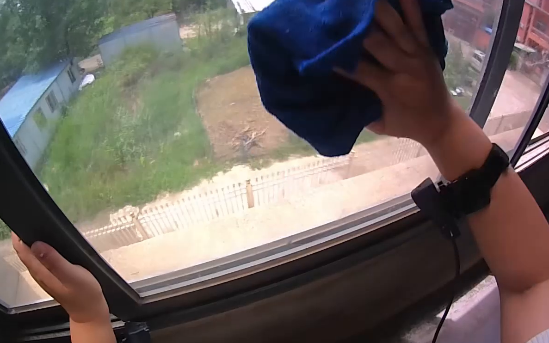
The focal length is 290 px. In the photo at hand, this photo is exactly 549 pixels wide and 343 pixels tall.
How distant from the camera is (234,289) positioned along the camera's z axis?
400 millimetres

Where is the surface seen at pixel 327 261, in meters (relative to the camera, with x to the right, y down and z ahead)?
(0.086, 0.143, 0.438)

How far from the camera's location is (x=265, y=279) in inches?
16.15

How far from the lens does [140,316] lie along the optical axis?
1.214ft

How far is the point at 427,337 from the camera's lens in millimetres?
1265

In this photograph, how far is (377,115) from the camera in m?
0.220

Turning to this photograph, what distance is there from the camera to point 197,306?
39.4 centimetres

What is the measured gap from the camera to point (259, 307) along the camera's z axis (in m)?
0.476

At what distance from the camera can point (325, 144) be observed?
0.216 m

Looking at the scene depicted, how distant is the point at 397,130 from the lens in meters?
0.237
